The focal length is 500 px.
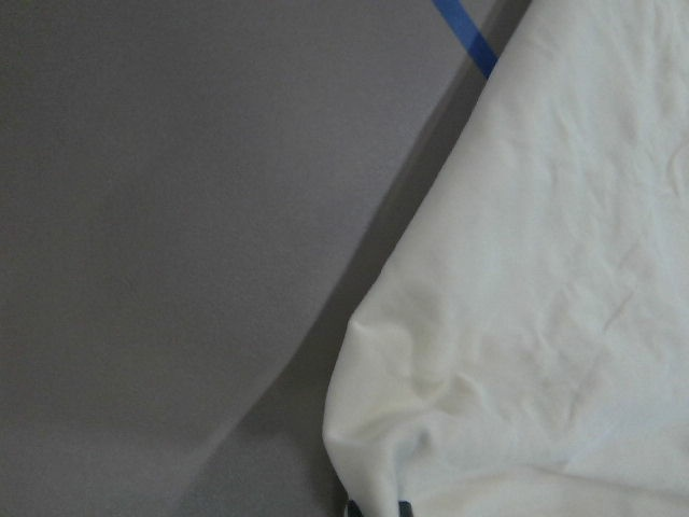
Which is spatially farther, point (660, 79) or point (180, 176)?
point (660, 79)

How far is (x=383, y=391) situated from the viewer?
16.1cm

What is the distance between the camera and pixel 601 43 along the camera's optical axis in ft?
0.674

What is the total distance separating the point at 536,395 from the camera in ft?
0.620

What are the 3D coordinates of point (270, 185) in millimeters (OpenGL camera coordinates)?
(-24, 24, -160)

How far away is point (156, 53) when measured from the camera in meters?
0.146

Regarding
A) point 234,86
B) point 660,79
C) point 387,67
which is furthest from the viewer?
point 660,79

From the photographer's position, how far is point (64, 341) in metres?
0.139

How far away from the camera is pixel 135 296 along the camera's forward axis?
0.146 metres

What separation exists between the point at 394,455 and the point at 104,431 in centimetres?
8.6

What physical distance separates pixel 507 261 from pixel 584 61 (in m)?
0.088

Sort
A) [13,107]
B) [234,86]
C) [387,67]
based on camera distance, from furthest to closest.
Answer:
1. [387,67]
2. [234,86]
3. [13,107]

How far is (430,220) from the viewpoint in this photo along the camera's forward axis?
17.2cm

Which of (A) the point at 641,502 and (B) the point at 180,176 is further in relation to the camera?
(A) the point at 641,502

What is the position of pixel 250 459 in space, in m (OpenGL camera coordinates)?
(-0.030, -0.064, -0.161)

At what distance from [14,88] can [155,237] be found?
52mm

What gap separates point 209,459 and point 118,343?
0.150 feet

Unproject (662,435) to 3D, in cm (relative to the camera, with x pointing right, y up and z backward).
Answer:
(14.7, -8.0, -23.0)

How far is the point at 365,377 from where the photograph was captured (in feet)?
0.526

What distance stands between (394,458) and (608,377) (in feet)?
0.350

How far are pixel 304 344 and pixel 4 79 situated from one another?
0.370 ft

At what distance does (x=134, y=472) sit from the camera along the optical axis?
0.147 meters
